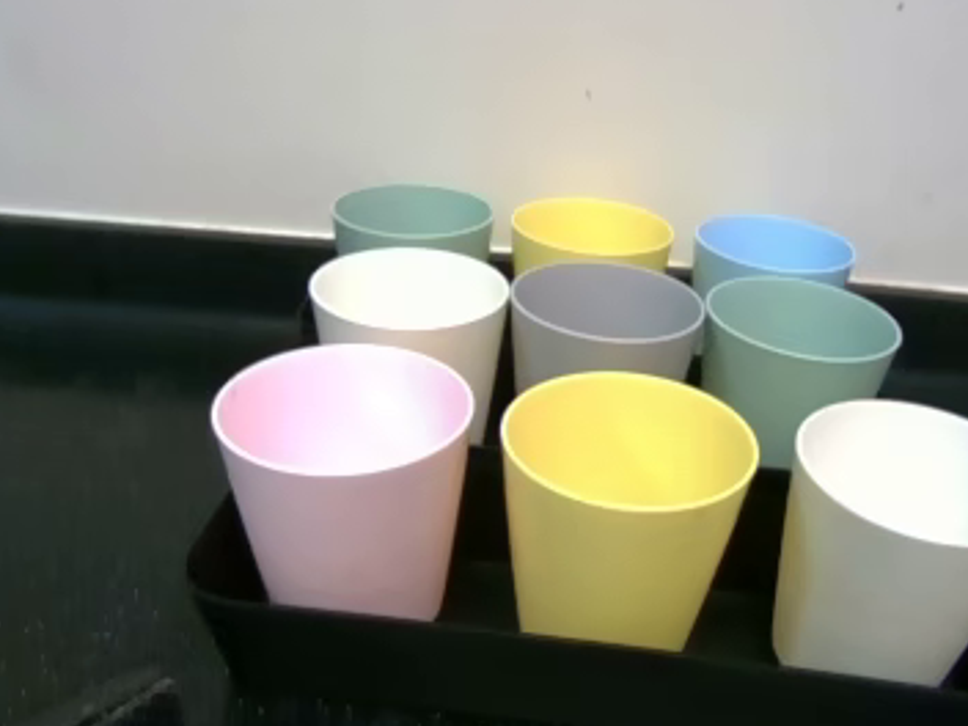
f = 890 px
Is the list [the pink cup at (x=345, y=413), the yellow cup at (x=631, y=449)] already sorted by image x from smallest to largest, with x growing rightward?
yes

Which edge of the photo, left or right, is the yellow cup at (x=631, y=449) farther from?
left

